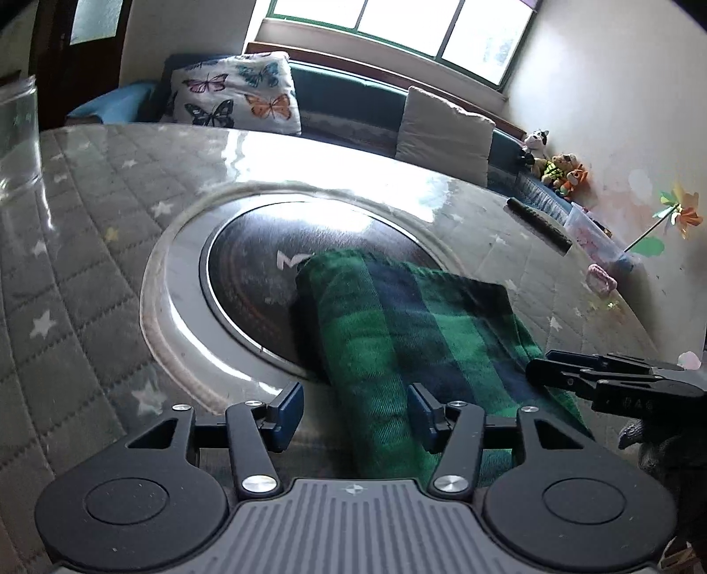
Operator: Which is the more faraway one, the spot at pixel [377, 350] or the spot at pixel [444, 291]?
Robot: spot at pixel [444, 291]
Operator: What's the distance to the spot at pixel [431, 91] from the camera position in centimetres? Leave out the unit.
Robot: 196.6
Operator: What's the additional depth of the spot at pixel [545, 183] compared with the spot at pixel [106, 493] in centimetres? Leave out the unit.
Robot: 167.2
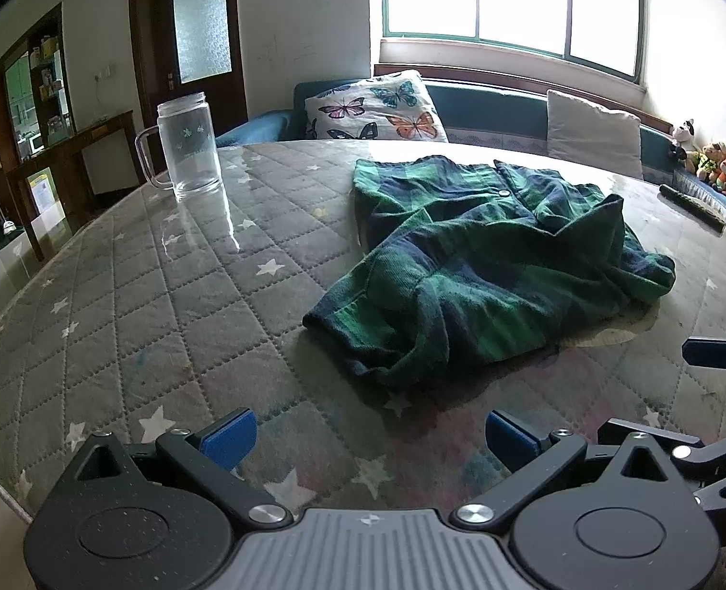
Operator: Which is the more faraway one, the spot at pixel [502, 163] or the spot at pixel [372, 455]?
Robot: spot at pixel [502, 163]
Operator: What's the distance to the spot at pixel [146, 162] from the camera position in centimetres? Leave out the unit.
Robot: 40.0
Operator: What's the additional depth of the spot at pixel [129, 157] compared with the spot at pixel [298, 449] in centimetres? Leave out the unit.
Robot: 201.4
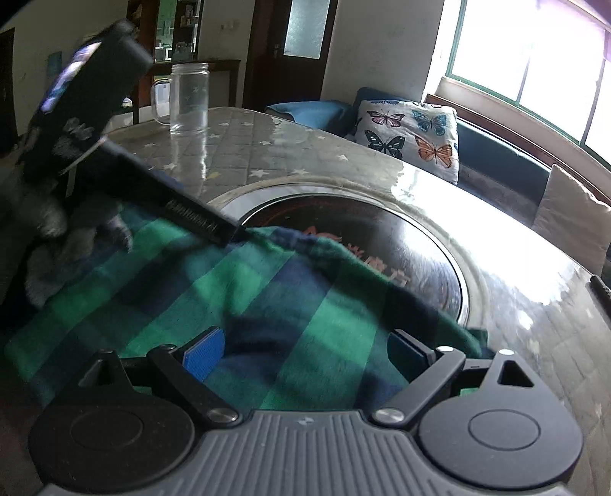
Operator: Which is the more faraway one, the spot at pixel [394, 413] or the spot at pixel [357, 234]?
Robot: spot at pixel [357, 234]
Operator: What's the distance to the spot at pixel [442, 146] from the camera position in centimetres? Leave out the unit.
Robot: 132.9
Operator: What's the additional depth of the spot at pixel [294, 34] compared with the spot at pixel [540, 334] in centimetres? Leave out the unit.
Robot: 183.6
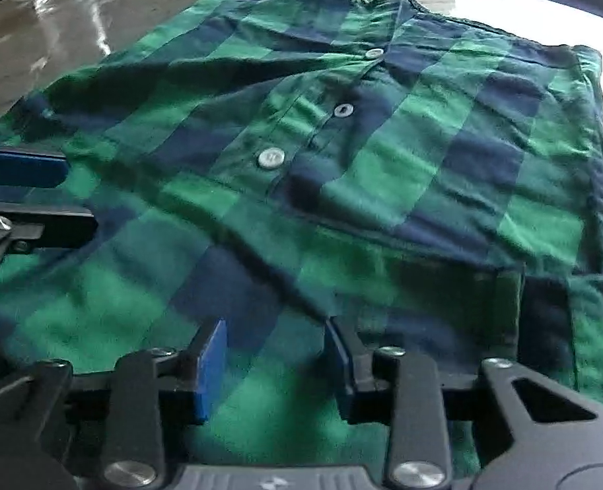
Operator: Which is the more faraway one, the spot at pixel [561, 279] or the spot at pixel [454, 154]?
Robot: spot at pixel [454, 154]
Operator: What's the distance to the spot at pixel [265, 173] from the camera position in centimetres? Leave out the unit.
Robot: 24.2
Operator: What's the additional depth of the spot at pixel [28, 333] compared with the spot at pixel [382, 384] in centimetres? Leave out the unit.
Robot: 5.3
